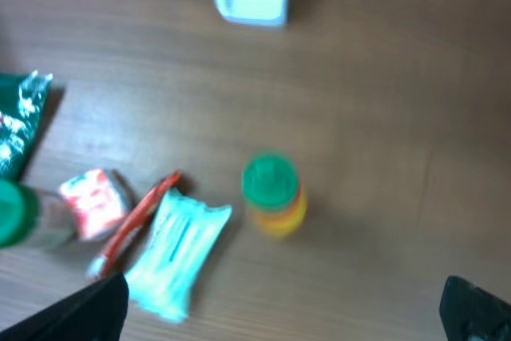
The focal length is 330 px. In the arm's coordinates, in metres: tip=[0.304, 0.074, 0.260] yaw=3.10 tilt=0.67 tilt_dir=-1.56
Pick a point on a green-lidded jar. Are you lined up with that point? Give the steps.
Green-lidded jar: pixel (19, 216)
Where the gripper would land, going straight down: (295, 261)
Gap right in the image ≈ -0.257 m
Gap up in the image ≈ 0.041 m
Image right, in the arm's axes = (cos(yaw), sin(yaw)) = (cos(3.10), sin(3.10)) = (-0.999, 0.042)
Image up, in the arm's axes = (-sin(yaw), cos(yaw)) = (-0.042, -0.999)
Move = gap right × image right + gap up × image up = -0.257 × (-0.999, 0.042) + 0.041 × (-0.042, -0.999) = (0.255, -0.052) m
New position = tip + move = (0.304, 0.074) + (0.255, -0.052) = (0.559, 0.022) m
Distance to move = √(0.255² + (-0.052)²) = 0.260 m
Lined up (within 0.02 m)? 0.260 ≥ 0.02, so no
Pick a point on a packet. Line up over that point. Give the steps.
Packet: pixel (188, 223)
Where the gripper would land, going straight down: (295, 261)
Gap right in the image ≈ -0.112 m
Gap up in the image ≈ 0.039 m
Image right, in the arm's axes = (cos(yaw), sin(yaw)) = (cos(3.10), sin(3.10)) = (-0.999, 0.042)
Image up, in the arm's axes = (-sin(yaw), cos(yaw)) = (-0.042, -0.999)
Move = gap right × image right + gap up × image up = -0.112 × (-0.999, 0.042) + 0.039 × (-0.042, -0.999) = (0.110, -0.044) m
New position = tip + move = (0.304, 0.074) + (0.110, -0.044) = (0.414, 0.030) m
Distance to move = √(0.110² + (-0.044)²) = 0.118 m
Already lined up (within 0.02 m)? 0.118 ≥ 0.02, so no
